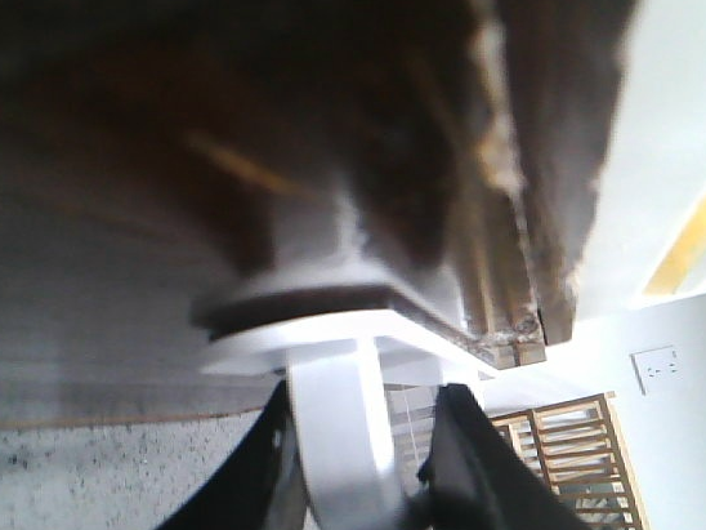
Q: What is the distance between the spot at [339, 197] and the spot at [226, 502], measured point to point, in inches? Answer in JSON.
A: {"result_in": 1.5}
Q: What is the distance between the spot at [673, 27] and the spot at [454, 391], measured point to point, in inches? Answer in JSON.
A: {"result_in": 2.7}
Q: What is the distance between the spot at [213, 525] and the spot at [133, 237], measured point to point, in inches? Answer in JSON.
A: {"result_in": 1.3}
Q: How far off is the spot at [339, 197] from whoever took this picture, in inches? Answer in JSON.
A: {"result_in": 2.7}
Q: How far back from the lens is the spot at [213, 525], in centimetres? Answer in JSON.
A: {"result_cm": 7.1}
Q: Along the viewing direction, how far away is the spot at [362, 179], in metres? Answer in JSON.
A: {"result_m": 0.065}
